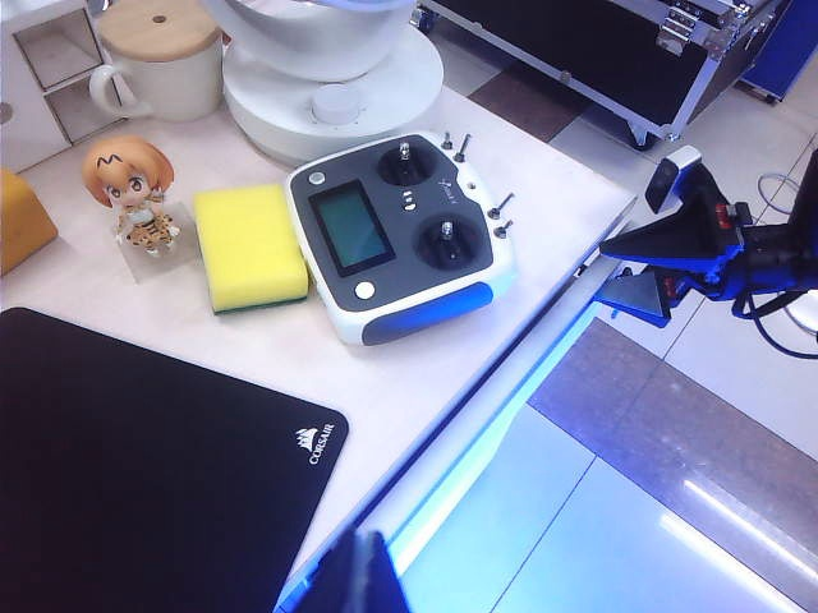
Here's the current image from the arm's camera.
How much more forward travel do the fingers need to be level with the small orange-haired figurine? [cm] Estimated 32.7 cm.
How far forward along the tool axis does the cleaning sponge at pixel (253, 262) sit relative to the gripper's fingertips? [cm] 32.8 cm from the fingertips.
How far to the left or right of where the gripper is pointing is the cleaning sponge at pixel (253, 262)? [cm] Close to 11.7 cm left.
The small orange-haired figurine is to the right of the end effector, true? Yes or no? No.
